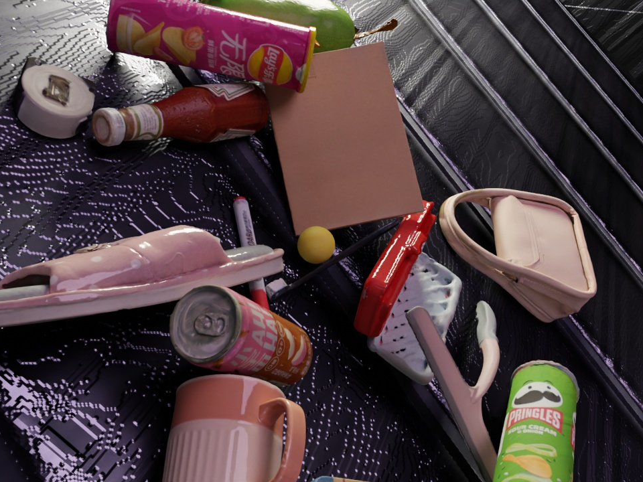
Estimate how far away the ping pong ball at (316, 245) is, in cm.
65.7
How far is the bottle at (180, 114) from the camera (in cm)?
63.2
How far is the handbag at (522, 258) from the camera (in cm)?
90.2
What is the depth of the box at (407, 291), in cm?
68.8
